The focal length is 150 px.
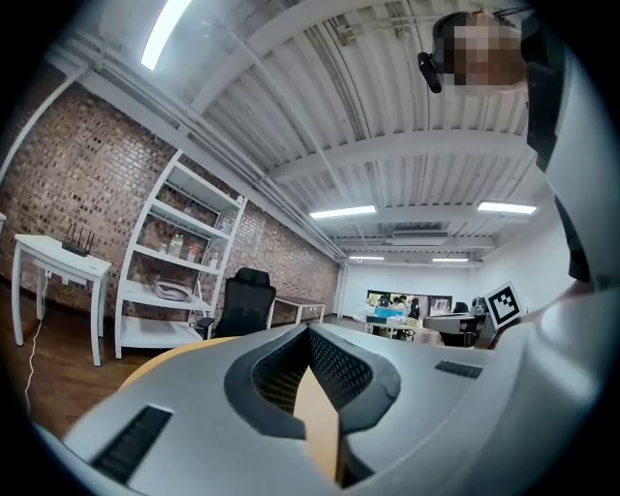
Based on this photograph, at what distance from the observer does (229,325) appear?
1.132 meters

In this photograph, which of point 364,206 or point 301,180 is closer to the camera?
point 364,206

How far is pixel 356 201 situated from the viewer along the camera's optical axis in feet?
9.531

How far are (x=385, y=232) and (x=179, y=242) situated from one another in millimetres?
4509

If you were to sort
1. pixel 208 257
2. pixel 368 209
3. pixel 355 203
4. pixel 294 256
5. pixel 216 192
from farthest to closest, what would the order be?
pixel 294 256
pixel 355 203
pixel 368 209
pixel 208 257
pixel 216 192

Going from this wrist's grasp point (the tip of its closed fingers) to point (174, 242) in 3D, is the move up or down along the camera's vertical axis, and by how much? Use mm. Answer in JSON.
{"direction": "up", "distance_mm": 108}

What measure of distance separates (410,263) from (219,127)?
595.6cm

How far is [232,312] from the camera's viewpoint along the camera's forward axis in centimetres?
118.2

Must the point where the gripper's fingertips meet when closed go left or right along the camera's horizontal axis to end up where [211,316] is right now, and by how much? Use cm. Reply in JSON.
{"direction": "left", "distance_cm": 108.3}

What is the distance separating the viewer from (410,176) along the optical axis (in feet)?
6.338

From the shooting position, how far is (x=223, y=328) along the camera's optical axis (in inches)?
43.35

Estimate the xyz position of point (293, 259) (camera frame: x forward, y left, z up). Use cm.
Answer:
(363.1, 42.1, -27.4)

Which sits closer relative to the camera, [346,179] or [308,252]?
[346,179]

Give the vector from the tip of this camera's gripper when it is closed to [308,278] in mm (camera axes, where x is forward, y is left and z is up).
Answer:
(4147, 48, -841)

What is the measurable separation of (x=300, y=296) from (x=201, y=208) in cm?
314.0

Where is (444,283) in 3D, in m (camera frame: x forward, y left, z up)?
(3.846, -4.502, -1.183)

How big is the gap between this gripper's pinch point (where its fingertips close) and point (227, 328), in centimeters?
141.9

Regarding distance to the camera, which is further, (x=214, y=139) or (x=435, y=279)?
(x=435, y=279)

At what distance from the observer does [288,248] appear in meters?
3.465

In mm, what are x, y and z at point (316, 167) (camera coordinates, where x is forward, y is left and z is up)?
(1894, -89, 1133)

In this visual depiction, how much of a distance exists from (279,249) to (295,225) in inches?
31.70

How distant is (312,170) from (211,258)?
76.10 inches

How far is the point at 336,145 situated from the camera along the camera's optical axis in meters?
1.774

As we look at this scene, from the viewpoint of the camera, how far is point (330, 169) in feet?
5.627

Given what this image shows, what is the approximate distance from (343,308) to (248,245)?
14.249 ft

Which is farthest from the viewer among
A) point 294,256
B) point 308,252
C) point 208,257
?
point 308,252

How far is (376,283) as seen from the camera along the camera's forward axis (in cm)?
495.2
